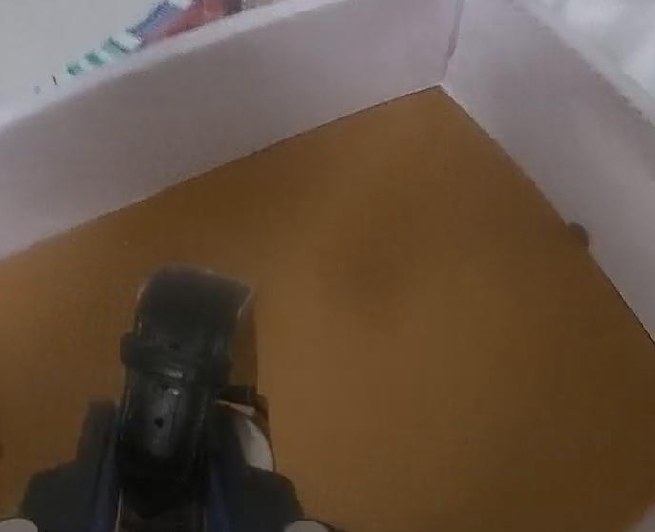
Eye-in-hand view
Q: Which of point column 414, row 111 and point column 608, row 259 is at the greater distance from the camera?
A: point column 414, row 111
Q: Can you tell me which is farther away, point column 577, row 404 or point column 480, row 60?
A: point column 480, row 60
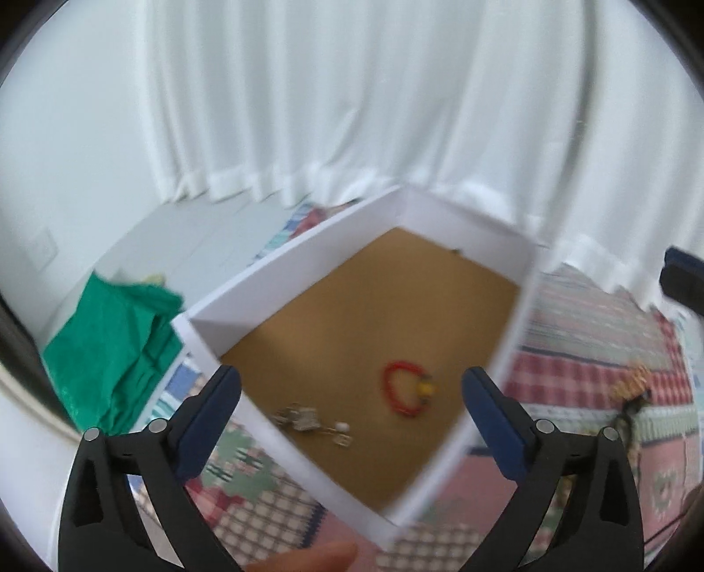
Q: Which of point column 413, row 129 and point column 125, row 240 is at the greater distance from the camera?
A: point column 125, row 240
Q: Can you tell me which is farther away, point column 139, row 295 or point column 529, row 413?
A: point column 139, row 295
